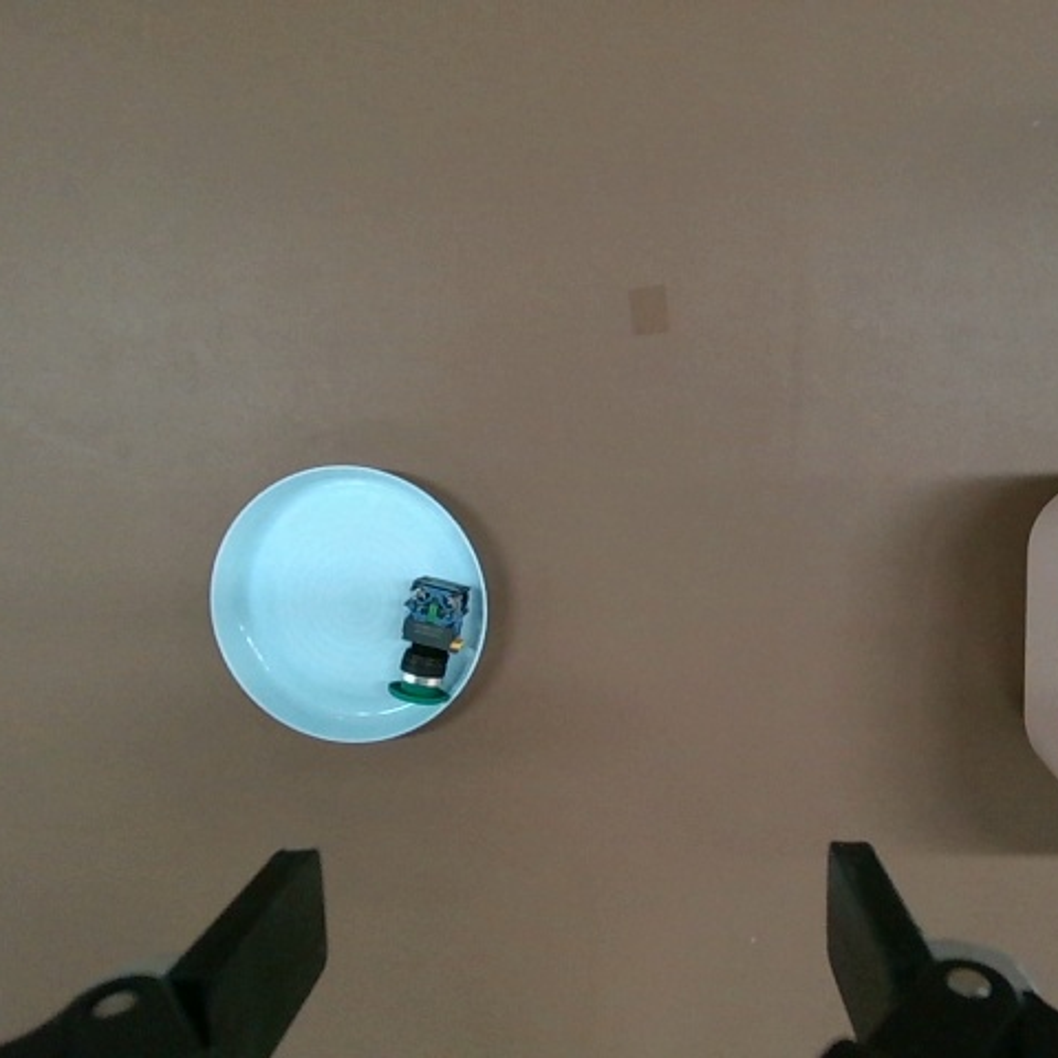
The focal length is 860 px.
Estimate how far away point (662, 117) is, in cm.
53.4
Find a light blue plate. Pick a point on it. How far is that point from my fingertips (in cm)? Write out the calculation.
Where the fingertips would meet: pixel (581, 861), depth ≈ 16.4 cm
Light blue plate: pixel (316, 567), depth ≈ 57.4 cm
Forward = object depth - fingertip depth = 57.4 - 16.4 = 41.0 cm
Right of the fingertips ≈ -20.4 cm
Down from the fingertips ≈ -4.3 cm
Straight-line distance = √(forward² + right² + down²) = √(41.0² + (-20.4)² + (-4.3)²) = 46.0 cm
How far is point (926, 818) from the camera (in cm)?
57.3
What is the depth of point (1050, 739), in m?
0.49
